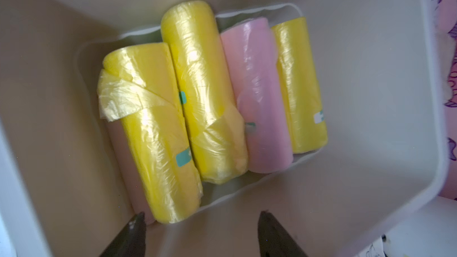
Query: 0.07 metres of clearance, enough for the yellow roll located at (216, 125)?
A. Yes B. No
Result: A
Query: Tell me how wide the pink roll located at (249, 44) is.
A. 0.042 metres B. 0.011 metres C. 0.021 metres
Result: A
Query: How big is the pink roll located at (249, 44) along its longest side?
A. 0.278 metres B. 0.405 metres C. 0.132 metres D. 0.192 metres
Result: C
Query: distance camera the storage box
A. 0.378 metres B. 0.810 metres C. 0.083 metres D. 0.177 metres
Result: D
Query: Measure how far the yellow roll located at (216, 125) and the storage box located at (341, 197) are from each other.
A. 0.066 metres B. 0.136 metres
Result: B
